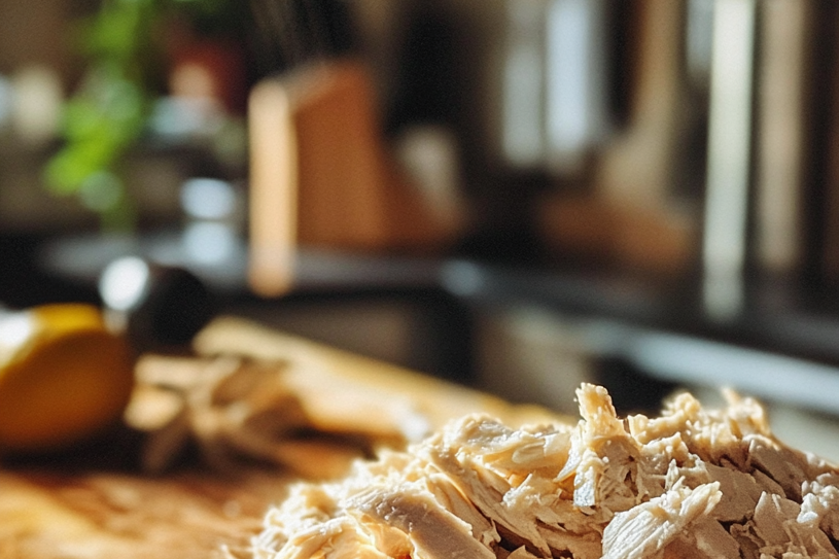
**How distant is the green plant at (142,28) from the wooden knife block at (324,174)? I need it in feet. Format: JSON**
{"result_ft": 1.6}

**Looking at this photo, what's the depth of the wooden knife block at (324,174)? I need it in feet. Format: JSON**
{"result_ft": 6.3}

